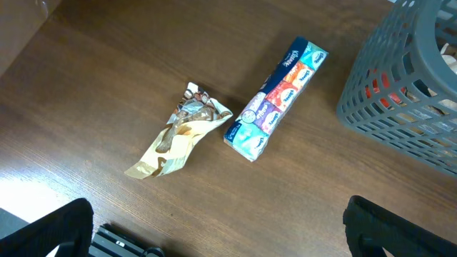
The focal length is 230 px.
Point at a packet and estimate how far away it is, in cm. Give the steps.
Location: (201, 114)
Edge pixels: (155, 176), (211, 98)
Size in pixels = √((211 − 155)² + (176 − 98)²) = 96 px
True size ≈ 17.8 cm
Distance from the camera = focal length × true size ÷ size in pixels = 230 × 17.8 ÷ 96 = 42.6 cm
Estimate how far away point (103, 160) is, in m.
0.461
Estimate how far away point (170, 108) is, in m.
0.490
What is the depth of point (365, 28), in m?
0.548
